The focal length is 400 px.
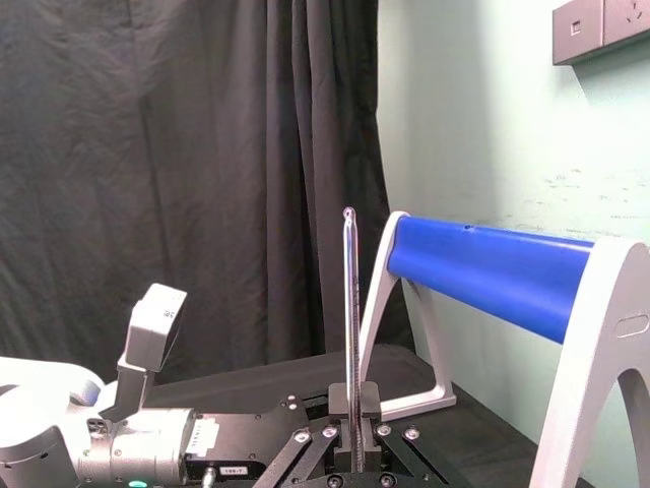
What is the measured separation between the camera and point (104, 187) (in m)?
1.15

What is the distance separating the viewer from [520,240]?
30.4 cm

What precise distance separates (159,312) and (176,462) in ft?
0.43

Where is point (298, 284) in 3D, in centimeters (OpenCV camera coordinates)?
(-7.8, 8.5, 101.7)

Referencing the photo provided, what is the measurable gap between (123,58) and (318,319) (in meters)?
0.90

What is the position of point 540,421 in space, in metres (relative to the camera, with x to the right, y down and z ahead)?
(0.437, 0.352, 0.817)

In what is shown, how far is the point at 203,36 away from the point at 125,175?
44.6 cm

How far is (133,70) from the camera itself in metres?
1.10

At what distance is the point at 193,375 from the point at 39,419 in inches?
38.33

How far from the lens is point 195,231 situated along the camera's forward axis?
3.792 feet

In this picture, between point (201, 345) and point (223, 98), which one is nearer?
point (223, 98)

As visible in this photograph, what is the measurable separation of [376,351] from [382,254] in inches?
11.77

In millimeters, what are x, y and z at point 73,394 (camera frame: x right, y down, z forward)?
(-209, 118, 324)

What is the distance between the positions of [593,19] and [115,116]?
112.8cm

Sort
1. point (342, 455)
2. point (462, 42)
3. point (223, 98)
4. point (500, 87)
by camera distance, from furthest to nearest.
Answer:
point (223, 98) → point (462, 42) → point (500, 87) → point (342, 455)

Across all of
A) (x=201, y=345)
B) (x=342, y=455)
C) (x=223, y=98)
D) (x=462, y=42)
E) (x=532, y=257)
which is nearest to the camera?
(x=342, y=455)

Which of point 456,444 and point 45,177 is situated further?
point 45,177

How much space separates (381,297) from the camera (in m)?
0.50

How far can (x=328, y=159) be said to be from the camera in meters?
0.90

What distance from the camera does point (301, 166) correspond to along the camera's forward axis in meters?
0.99

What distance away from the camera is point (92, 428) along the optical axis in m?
0.29

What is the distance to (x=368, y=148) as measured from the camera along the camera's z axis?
990 mm
